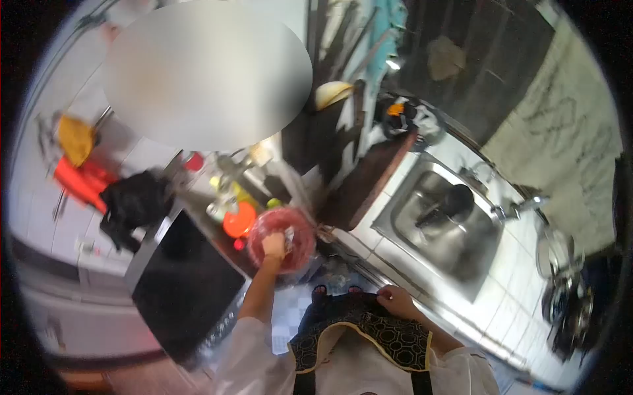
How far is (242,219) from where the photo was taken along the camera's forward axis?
70.8 centimetres

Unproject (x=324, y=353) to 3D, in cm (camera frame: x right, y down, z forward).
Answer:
(0.7, 22.9, 24.8)

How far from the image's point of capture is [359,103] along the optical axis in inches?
16.11

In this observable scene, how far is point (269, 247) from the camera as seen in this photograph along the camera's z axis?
0.583 m

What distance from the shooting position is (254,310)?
0.387 m

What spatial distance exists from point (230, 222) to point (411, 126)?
77.8 cm

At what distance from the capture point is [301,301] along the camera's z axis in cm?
128.2

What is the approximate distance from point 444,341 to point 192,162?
1.079 meters

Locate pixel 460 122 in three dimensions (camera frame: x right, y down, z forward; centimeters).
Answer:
(64.0, -36.8, 70.9)

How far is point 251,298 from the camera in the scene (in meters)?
0.411

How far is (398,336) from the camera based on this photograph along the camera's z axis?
27.9 cm

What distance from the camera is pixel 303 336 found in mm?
328

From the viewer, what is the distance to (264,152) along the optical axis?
1.020ft

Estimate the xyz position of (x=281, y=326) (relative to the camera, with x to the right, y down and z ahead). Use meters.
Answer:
(-0.274, 0.869, 1.228)

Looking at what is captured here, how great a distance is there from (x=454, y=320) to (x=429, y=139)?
0.690 metres
